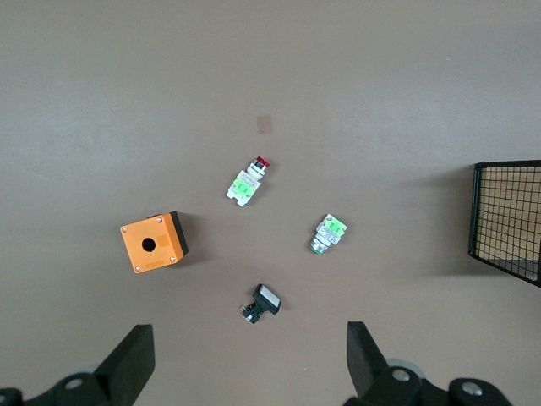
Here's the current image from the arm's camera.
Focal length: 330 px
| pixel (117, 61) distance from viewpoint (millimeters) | 531 |
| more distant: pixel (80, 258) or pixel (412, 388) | pixel (80, 258) |
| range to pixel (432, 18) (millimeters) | 510 |
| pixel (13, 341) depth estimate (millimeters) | 593 |
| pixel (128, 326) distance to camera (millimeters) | 584 |
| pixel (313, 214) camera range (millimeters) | 551 |
